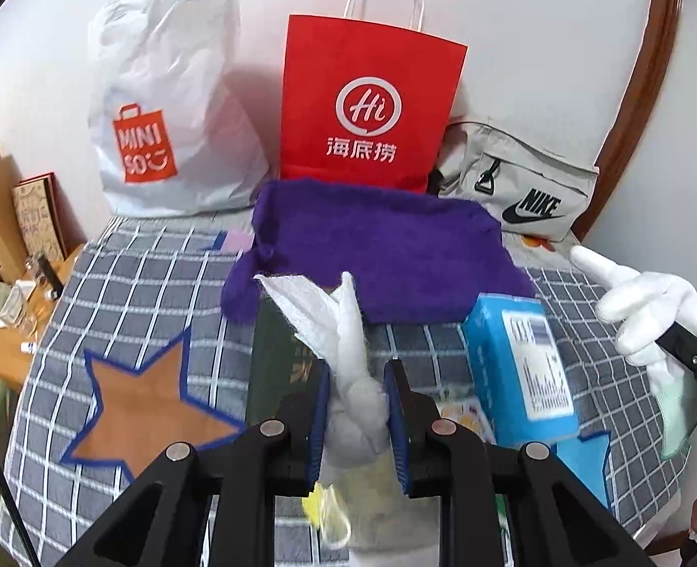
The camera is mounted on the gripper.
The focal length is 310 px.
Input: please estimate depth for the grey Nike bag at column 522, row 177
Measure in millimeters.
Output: Around 425 mm.
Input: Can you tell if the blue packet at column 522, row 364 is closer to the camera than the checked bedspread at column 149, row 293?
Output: Yes.
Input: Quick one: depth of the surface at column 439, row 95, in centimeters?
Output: Around 34.5 cm.
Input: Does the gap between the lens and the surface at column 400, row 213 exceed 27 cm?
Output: Yes.
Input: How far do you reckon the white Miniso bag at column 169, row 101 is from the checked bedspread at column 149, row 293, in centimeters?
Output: Around 21.2 cm.
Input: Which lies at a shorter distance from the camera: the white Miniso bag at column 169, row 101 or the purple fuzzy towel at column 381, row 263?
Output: The white Miniso bag.
